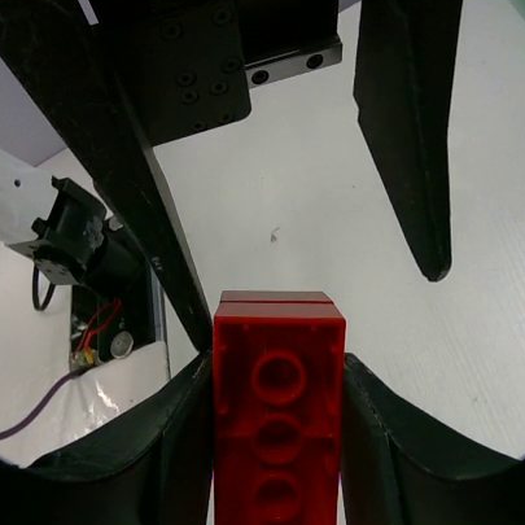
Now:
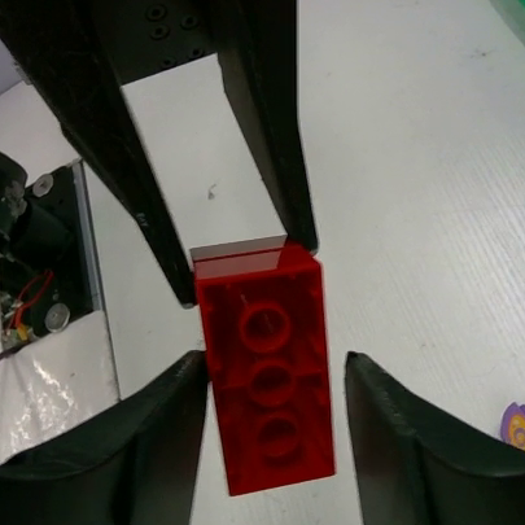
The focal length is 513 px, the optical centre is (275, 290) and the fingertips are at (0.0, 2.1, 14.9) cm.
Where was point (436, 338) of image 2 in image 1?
[488, 394]
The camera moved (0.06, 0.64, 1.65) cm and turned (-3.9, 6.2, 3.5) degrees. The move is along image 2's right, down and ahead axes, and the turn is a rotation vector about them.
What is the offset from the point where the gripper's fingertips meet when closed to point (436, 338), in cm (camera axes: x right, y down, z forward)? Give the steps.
Match in image 1: (488, 394)
Lens distortion: small
With the camera's turn undone = (488, 394) rotated by (3.9, -6.2, -3.5) degrees = (428, 344)
Disparity in x = 428 − 436 = -8 px, too small to triangulate
Depth ≈ 37.2 cm
Right of the camera = (x − centre x) × depth / focal length = (436 − 275) × 37.2 / 513 = 11.7 cm
Down from the camera = (y − centre y) × depth / focal length = (338 − 290) × 37.2 / 513 = 3.5 cm
Offset = (right, down, depth) − fingertips = (11.7, 3.5, 37.2) − (0.0, 2.1, 14.9) = (11.7, 1.4, 22.3) cm
Is that point where the fingertips would close? no
